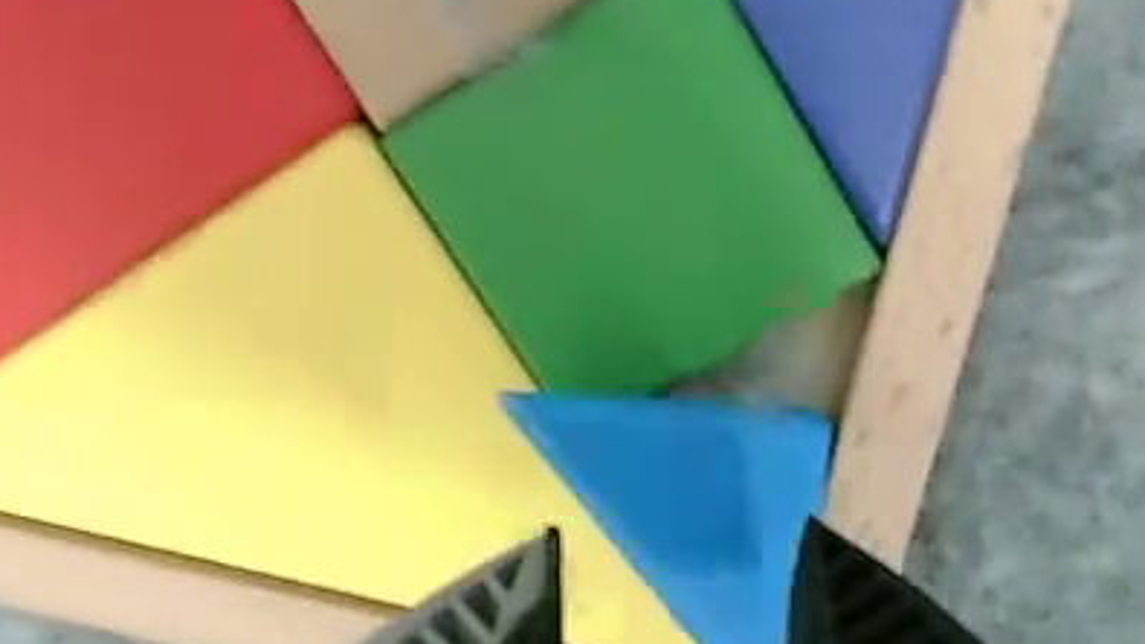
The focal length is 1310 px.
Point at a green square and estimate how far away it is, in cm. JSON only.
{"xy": [630, 187], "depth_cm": 12.8}
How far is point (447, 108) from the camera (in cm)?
12.5
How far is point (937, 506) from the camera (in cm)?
14.4
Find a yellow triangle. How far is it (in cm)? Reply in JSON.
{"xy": [273, 404], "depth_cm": 13.6}
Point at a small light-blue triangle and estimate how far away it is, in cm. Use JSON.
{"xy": [705, 491], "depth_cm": 13.6}
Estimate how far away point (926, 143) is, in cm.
12.7
